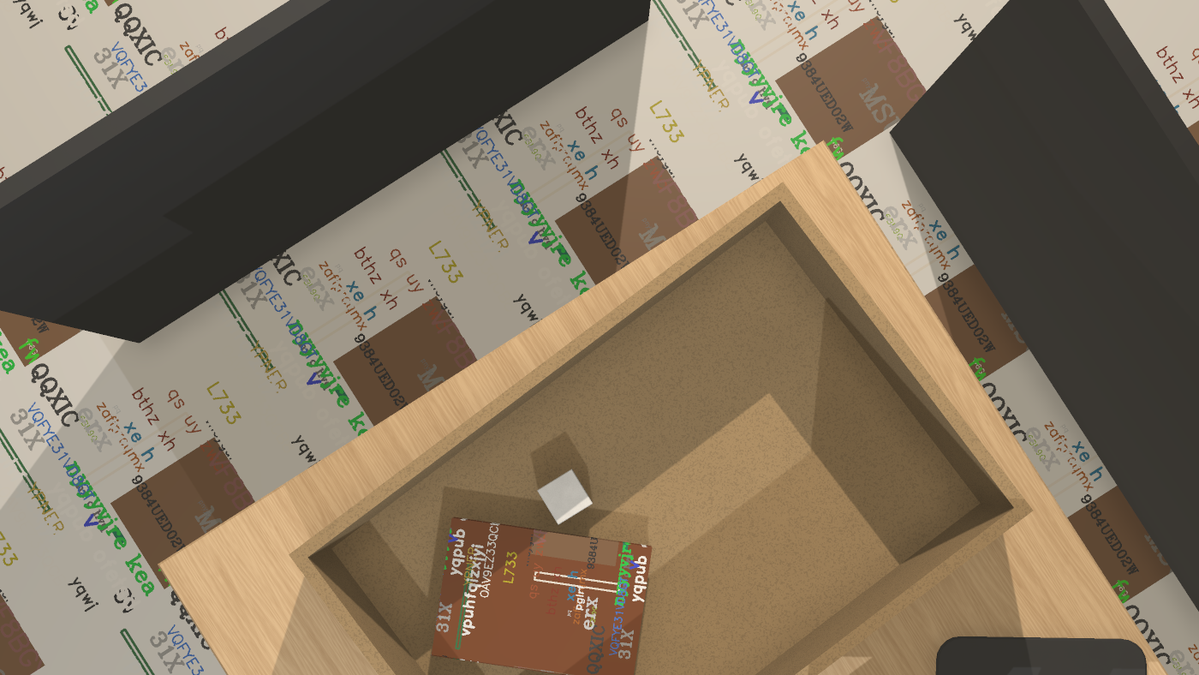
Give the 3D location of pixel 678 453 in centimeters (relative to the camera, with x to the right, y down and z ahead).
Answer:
(8.3, 12.2, 265.6)

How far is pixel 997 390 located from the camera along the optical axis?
356.5cm

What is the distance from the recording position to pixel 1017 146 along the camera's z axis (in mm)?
2887

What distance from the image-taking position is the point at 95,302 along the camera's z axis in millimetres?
3048

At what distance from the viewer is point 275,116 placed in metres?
2.644

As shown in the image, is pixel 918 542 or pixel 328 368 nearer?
pixel 918 542

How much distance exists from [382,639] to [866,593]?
0.507m

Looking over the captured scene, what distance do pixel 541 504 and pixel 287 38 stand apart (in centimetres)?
59.5

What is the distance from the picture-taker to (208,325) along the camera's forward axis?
3569mm

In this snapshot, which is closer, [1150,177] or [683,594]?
[1150,177]

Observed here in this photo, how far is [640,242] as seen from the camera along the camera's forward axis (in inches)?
140.71

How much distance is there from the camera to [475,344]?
356.8 centimetres

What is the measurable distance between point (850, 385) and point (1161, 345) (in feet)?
1.279

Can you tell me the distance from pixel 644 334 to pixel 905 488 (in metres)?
0.319

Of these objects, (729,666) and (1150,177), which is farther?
(729,666)

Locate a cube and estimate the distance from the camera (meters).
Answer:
(564, 496), 2.612 meters

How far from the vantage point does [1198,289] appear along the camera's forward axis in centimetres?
251.5

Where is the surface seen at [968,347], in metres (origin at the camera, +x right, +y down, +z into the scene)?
(0.522, 0.014, 3.567)
